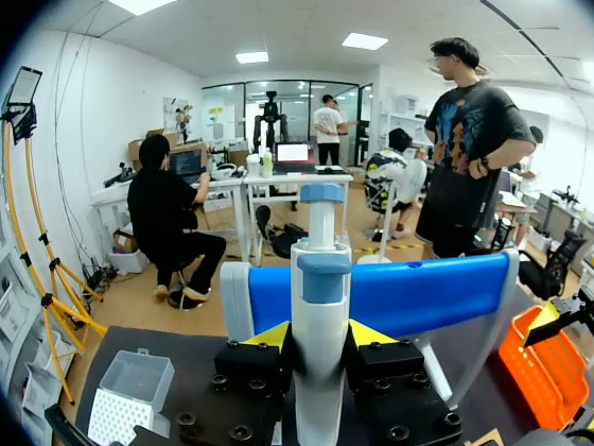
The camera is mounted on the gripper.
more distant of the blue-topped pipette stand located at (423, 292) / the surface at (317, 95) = the surface at (317, 95)
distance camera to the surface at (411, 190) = 1.37 m
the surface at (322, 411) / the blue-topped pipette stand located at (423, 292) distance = 0.13 m
